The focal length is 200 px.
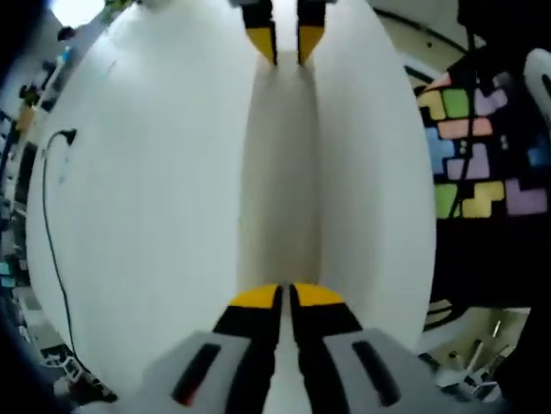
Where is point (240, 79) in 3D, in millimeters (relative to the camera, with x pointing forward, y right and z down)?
(180, -41, -139)

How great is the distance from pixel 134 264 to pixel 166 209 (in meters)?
0.076

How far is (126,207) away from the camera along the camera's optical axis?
0.573 feet

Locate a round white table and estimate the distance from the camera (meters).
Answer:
[151,192], 0.172 meters

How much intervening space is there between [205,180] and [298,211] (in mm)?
92

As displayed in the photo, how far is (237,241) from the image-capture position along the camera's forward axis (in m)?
0.156

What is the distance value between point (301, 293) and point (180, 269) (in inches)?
4.63

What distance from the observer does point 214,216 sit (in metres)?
0.161

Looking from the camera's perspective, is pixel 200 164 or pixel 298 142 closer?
pixel 298 142

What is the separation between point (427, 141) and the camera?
0.163 meters

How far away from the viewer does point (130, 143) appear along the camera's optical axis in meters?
0.187

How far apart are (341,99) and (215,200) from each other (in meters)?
0.154

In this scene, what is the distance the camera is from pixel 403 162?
150mm

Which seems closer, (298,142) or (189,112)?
(298,142)

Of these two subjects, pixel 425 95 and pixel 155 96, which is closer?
pixel 425 95

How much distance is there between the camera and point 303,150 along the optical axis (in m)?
0.132

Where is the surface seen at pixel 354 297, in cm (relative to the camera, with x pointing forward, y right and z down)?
(14.0, 6.4, 7.5)

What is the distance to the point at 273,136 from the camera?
137mm
